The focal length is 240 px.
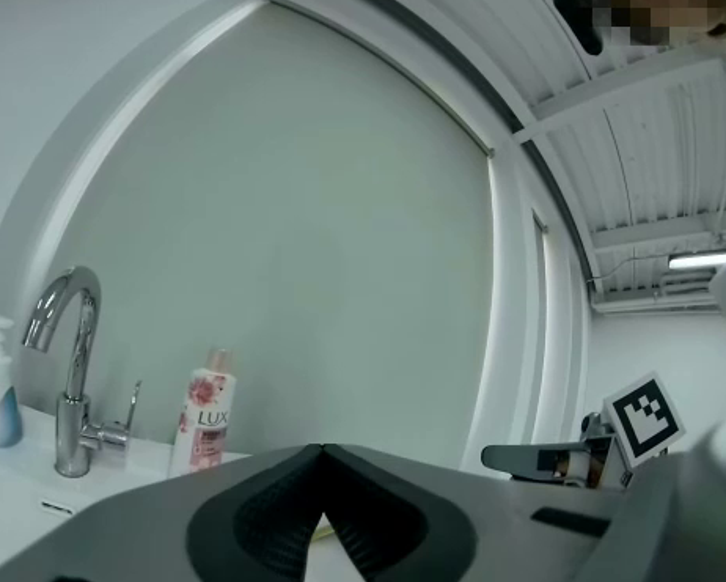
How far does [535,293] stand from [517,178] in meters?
0.690

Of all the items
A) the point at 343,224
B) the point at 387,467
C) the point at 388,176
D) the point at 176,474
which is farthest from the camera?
the point at 388,176

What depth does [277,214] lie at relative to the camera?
55.0 centimetres

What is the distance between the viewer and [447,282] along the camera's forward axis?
2.994 ft

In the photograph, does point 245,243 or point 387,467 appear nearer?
point 387,467

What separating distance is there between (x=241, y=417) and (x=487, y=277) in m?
1.182

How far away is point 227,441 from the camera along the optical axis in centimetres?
37.8

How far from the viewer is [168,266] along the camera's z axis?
1.263 ft

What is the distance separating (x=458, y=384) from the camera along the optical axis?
0.879 metres

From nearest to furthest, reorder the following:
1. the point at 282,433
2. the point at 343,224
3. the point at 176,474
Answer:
the point at 176,474 < the point at 282,433 < the point at 343,224

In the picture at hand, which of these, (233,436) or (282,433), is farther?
(282,433)

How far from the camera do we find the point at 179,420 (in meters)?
0.202

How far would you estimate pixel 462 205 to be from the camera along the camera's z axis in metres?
1.107

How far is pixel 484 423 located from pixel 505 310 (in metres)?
0.544

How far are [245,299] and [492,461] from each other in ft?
1.629

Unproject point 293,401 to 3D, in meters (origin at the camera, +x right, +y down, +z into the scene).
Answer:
(-0.156, 0.253, 0.486)

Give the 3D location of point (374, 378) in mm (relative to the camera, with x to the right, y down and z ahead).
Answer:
(38, 242, 637)

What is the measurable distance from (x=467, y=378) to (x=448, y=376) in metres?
0.146

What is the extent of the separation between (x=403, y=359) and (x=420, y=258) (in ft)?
1.148

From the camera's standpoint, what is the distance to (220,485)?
5.1 cm

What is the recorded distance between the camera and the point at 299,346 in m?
0.522

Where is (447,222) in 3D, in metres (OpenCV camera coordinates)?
(0.348, -0.285, 0.986)
